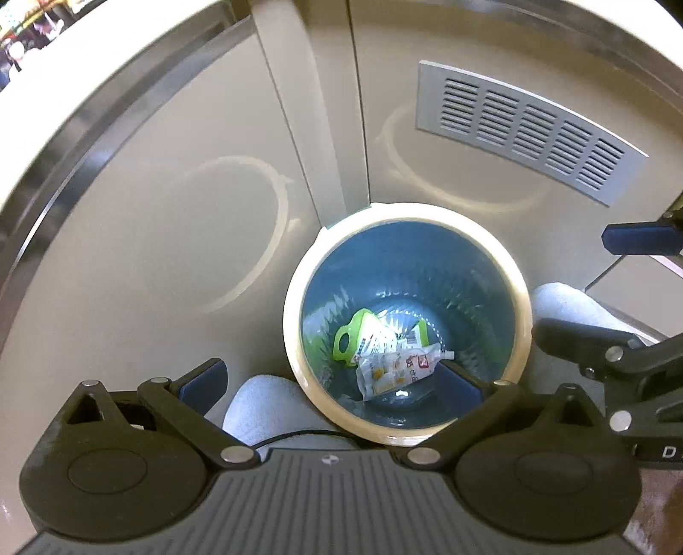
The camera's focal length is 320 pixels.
Operator: Of the surface at (180, 436) and the surface at (326, 210), which lies nearer to the camera?
Robot: the surface at (180, 436)
Operator: Between the surface at (346, 460) and the surface at (214, 372), what's the distance?
Robot: approx. 7.9 cm
Operator: Depth reading at the surface at (214, 372)?
Robot: approx. 11.9 cm
Operator: What is the direct line distance between the surface at (326, 210) and the surface at (448, 372)?
Robot: approx. 33.2 cm
Operator: Give me the direct distance from the surface at (107, 420) to the surface at (285, 243).
Robot: approx. 29.5 cm
